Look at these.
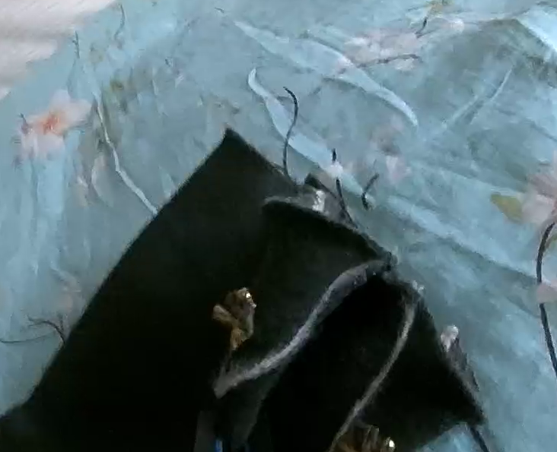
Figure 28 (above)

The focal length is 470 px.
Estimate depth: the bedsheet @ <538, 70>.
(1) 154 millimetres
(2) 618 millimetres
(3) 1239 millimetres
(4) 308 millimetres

1

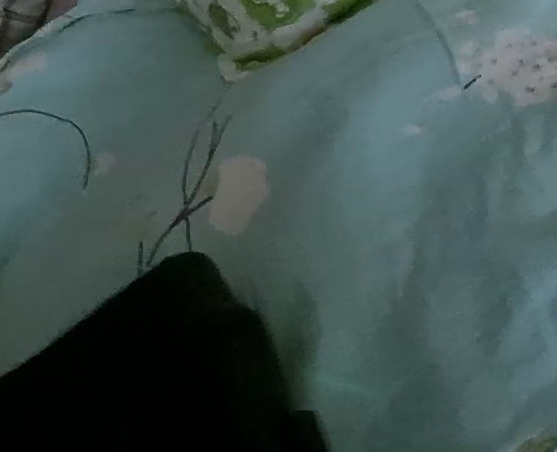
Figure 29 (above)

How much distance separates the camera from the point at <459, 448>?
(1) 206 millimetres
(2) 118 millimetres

2

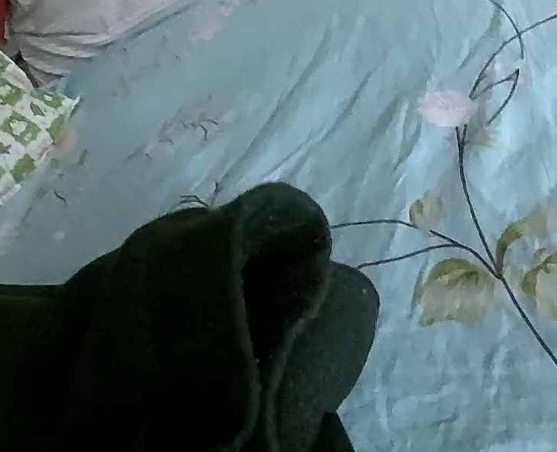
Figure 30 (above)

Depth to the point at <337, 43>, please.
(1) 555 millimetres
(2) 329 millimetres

2

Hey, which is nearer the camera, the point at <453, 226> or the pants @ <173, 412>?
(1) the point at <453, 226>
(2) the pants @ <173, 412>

2

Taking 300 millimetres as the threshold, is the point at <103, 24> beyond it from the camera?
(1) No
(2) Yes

2

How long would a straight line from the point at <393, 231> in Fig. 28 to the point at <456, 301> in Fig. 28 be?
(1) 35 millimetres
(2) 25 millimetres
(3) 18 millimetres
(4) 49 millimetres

1

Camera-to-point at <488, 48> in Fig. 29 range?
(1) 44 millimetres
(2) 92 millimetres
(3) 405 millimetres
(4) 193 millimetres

4

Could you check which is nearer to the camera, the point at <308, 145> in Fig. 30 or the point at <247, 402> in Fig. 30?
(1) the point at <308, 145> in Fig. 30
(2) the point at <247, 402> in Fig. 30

2

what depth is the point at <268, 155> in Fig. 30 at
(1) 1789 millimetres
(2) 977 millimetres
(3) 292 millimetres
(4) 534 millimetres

3

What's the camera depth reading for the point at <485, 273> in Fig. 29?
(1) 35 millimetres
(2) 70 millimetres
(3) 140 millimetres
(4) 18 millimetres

3

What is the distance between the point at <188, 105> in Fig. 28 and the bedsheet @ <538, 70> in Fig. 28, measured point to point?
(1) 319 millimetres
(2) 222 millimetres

2

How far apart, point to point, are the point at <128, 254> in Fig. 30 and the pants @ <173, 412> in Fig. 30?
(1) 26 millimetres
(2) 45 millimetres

2

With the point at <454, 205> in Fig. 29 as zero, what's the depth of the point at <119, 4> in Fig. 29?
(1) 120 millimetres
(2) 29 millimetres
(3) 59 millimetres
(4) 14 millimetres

1

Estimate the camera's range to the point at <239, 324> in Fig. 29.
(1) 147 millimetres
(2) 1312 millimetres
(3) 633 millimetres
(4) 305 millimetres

1

